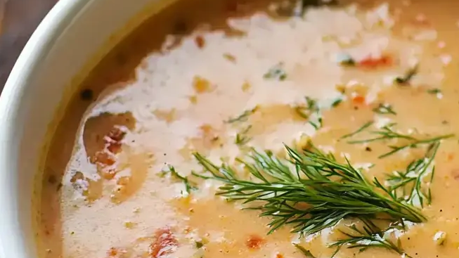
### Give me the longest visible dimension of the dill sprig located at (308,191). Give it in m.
0.04 meters.

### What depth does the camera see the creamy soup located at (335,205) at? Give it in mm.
276 millimeters.

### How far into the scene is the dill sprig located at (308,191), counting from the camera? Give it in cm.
28 centimeters.

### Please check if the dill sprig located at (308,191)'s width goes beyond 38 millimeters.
No.

